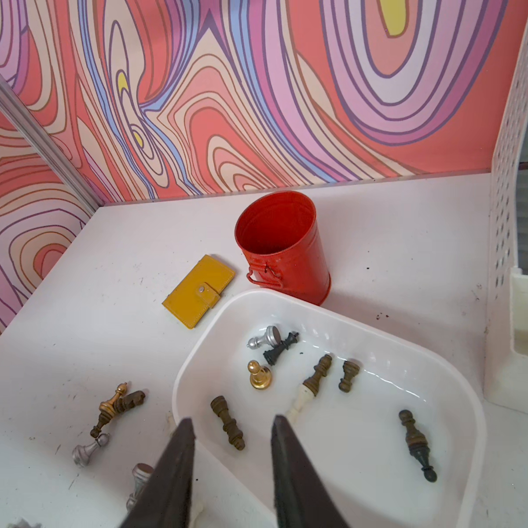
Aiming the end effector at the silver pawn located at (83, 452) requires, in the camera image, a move down.
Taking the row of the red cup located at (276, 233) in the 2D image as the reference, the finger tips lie below it.
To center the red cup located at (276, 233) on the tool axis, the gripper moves 2.1 inches to the right and 2.3 inches down.
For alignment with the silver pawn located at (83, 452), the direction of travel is left.
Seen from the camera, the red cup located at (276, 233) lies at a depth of 15.7 inches.
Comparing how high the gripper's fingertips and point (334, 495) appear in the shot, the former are higher.
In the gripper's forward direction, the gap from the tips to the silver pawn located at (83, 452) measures 6.6 inches.
